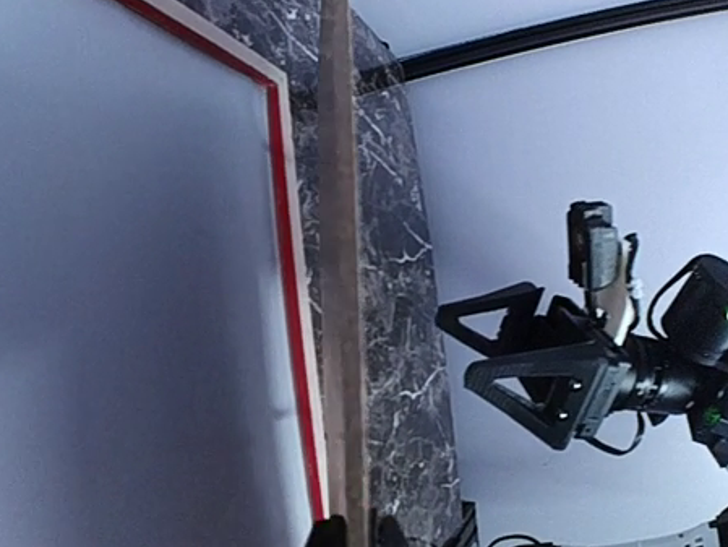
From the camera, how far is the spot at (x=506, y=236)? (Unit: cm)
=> 85.5
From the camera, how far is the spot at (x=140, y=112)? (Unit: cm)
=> 29.2
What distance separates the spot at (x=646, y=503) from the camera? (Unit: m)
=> 0.742
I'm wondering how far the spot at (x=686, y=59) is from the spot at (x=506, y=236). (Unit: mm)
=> 425
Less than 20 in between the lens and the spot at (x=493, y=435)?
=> nope
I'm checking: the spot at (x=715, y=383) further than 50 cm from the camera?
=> nope
